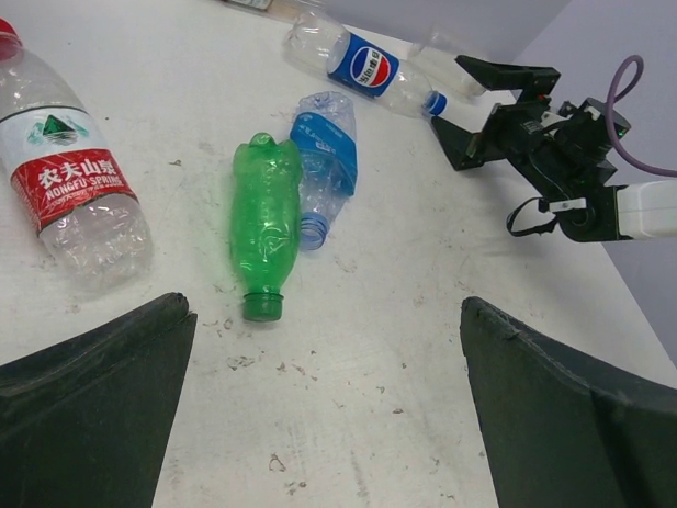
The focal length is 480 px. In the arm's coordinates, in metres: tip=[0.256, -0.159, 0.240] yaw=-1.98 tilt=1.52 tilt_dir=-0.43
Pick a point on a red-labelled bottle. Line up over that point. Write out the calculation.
Red-labelled bottle: at (72, 189)
Going straight down, the gripper lands at: (161, 452)
Offset right in the picture ≈ -0.105 m
Offset up in the picture ≈ 0.143 m
Picture right, in the arm's axes = (cos(yaw), sin(yaw)) = (cos(-1.98), sin(-1.98)) = (-0.398, -0.917)
Picture up, in the arm's axes = (-sin(yaw), cos(yaw)) = (0.917, -0.398)
Move = offset right · picture right + offset up · picture up = -0.105 · (-0.398, -0.917) + 0.143 · (0.917, -0.398) = (0.173, 0.039) m
New position = tip + move = (0.256, -0.159) + (0.173, 0.039) = (0.429, -0.120) m
Length of the move = √(0.173² + 0.039²) = 0.177 m
Lined up before moving (within 0.02 m)? 0.177 ≥ 0.02, so no
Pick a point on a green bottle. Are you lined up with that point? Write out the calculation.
Green bottle: at (266, 161)
Going straight down, the gripper lands at: (161, 452)
Offset right in the picture ≈ 0.021 m
Offset up in the picture ≈ 0.224 m
Picture right, in the arm's axes = (cos(yaw), sin(yaw)) = (cos(-1.98), sin(-1.98)) = (-0.398, -0.917)
Picture up, in the arm's axes = (-sin(yaw), cos(yaw)) = (0.917, -0.398)
Move = offset right · picture right + offset up · picture up = 0.021 · (-0.398, -0.917) + 0.224 · (0.917, -0.398) = (0.197, -0.108) m
New position = tip + move = (0.256, -0.159) + (0.197, -0.108) = (0.453, -0.267) m
Length of the move = √(0.197² + (-0.108)²) = 0.225 m
Lined up (within 0.02 m)? 0.225 ≥ 0.02, so no
